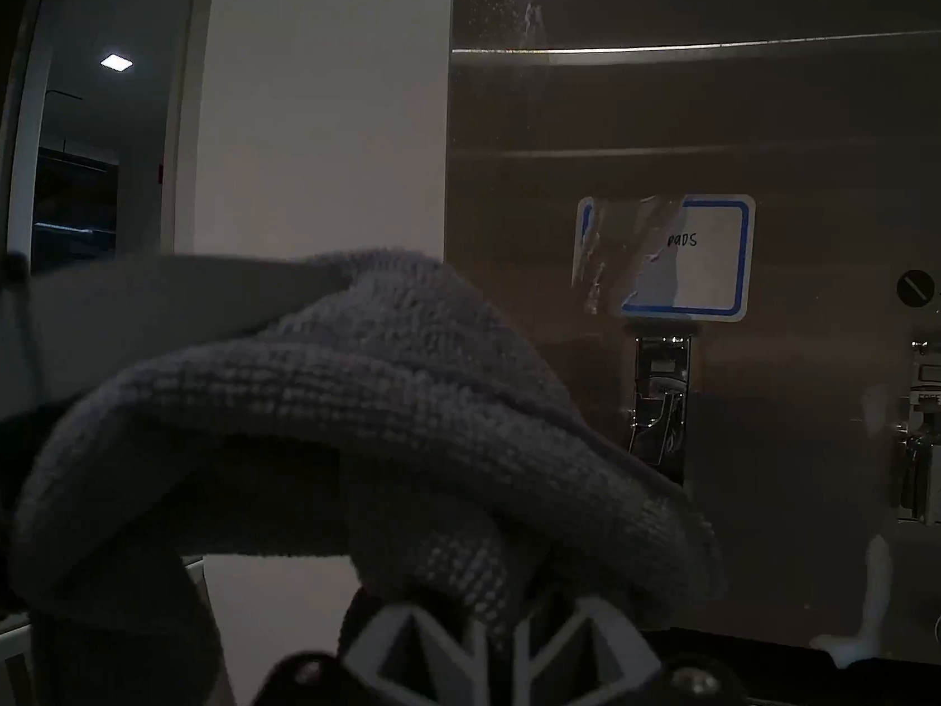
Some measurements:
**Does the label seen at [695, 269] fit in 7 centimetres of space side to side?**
Yes.

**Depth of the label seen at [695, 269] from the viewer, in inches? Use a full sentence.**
Relative to the camera, the label seen at [695, 269] sits at a depth of 9.9 inches.

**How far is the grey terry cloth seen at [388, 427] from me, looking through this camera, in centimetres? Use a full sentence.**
The camera sees the grey terry cloth seen at [388, 427] at a depth of 9.0 centimetres.

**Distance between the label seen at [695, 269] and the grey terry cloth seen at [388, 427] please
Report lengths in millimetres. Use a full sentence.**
The grey terry cloth seen at [388, 427] lies at a distance from the label seen at [695, 269] of about 209 millimetres.

